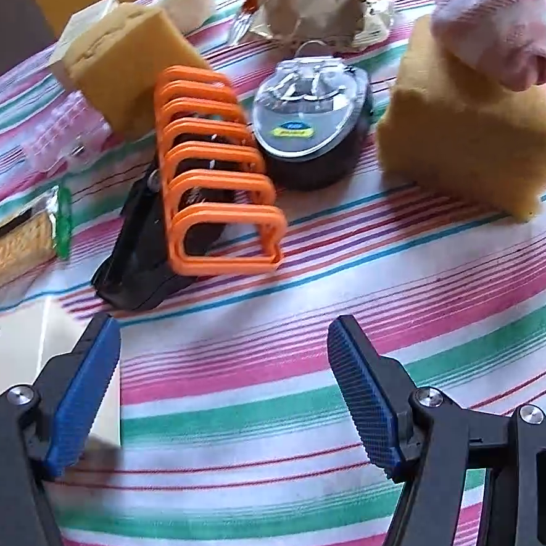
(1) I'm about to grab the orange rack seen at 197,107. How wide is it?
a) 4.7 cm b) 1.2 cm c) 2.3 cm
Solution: a)
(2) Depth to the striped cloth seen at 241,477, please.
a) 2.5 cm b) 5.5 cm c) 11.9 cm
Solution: c)
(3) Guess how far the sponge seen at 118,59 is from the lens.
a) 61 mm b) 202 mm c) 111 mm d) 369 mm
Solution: b)
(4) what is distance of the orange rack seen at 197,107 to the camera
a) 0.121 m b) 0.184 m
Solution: b)
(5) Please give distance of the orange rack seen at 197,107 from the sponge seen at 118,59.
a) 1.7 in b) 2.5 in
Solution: b)
